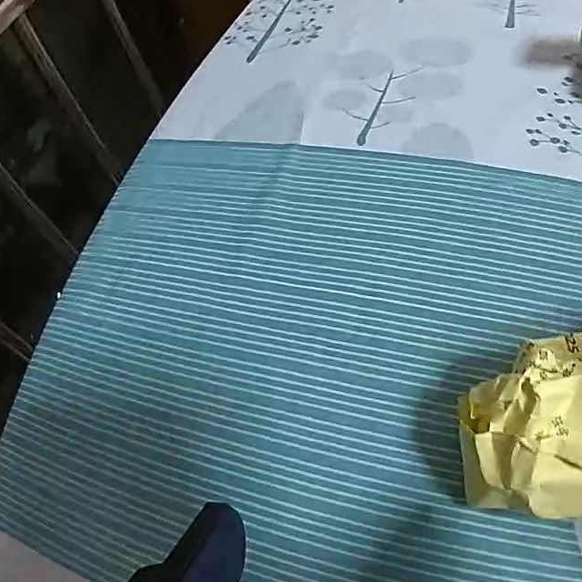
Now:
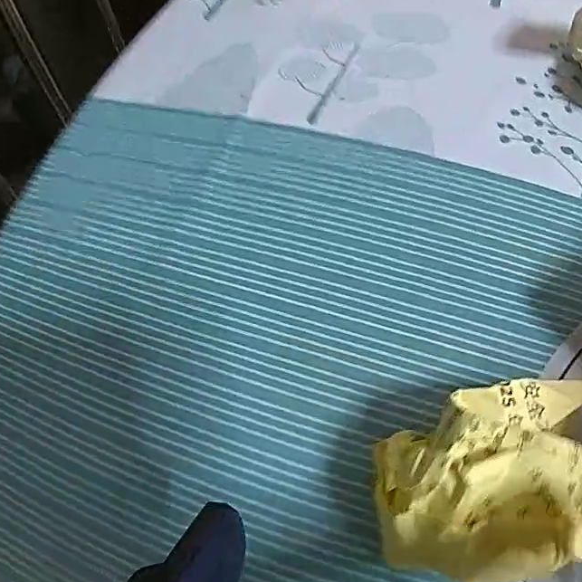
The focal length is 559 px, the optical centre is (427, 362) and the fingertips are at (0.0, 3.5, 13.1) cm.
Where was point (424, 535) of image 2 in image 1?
[503, 471]
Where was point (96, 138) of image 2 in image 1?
[160, 173]
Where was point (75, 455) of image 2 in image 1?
[168, 449]
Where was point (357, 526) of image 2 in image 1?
[439, 484]
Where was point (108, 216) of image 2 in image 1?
[179, 238]
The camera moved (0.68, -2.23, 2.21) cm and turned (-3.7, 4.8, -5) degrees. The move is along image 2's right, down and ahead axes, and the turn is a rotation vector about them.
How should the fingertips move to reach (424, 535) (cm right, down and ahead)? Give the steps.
Match in image 1: (503, 471)
Lens distortion: small
Corrected for the turn = (503, 471) rotated by (3.7, -4.8, 5) degrees = (447, 437)
Parallax in y = 437 - 535 = -98 px
Pixels from centre = 437 - 362 = 75 px
Depth = (focal length * move down - pixels from centre * move ahead) / parallax = (559 * (-2.23) - 75 * 2.21) / (-98) = (-1246.57 - 165.75) / (-98) = -1412.32 / (-98) = 14.4 cm
Right of the camera = (x - centre x) * depth / focal length = (424 - 427) * 14.4 / 559 = -0.1 cm
Down from the camera = (y - centre y) * depth / focal length = (535 - 362) * 14.4 / 559 = 4.5 cm
Offset = (right, down, depth) - fingertips = (-0.1, 4.5, 14.4) - (0.0, 3.5, 13.1) = (-0.1, 1.0, 1.3) cm
Between the fingers? maybe
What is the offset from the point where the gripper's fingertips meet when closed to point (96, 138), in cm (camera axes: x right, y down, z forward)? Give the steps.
Match in image 1: (160, 173)
Lens distortion: too large to triangulate
Depth ~ 22.3 cm
Right of the camera ~ -16.2 cm
Down from the camera ~ -11.0 cm
Offset = (right, down, depth) - fingertips = (-16.2, -11.0, 22.3) - (0.0, 3.5, 13.1) = (-16.2, -14.5, 9.2) cm
Between the fingers? no
